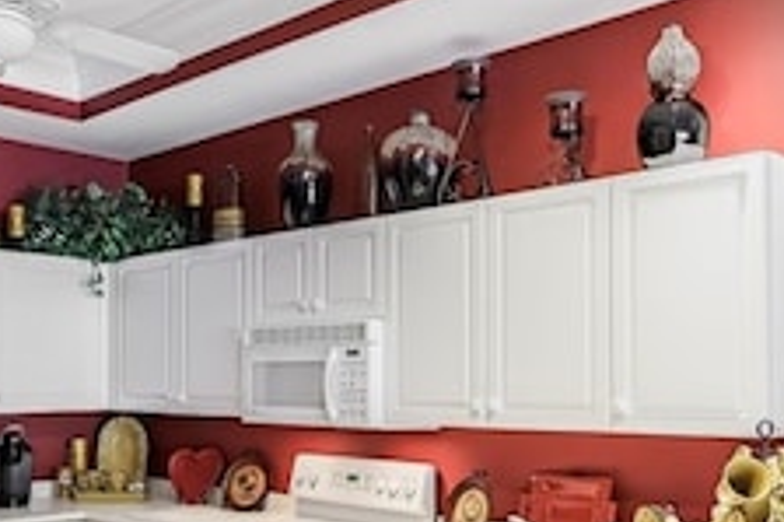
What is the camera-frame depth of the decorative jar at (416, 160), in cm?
357.9
